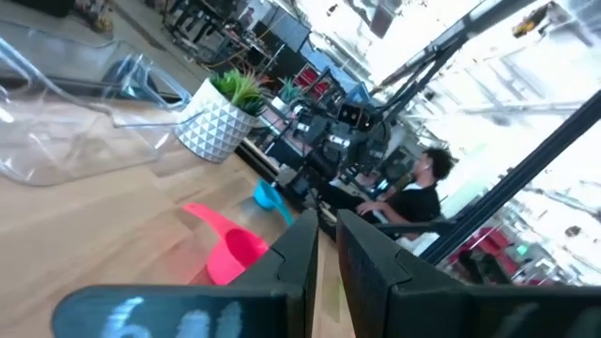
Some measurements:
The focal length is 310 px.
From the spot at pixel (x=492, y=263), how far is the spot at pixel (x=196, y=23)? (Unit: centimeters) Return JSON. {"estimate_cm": 554}
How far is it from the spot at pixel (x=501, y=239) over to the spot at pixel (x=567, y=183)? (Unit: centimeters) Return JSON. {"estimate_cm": 118}
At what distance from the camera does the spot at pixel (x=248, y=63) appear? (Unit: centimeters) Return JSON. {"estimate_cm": 506}
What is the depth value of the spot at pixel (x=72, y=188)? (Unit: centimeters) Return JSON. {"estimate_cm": 32}
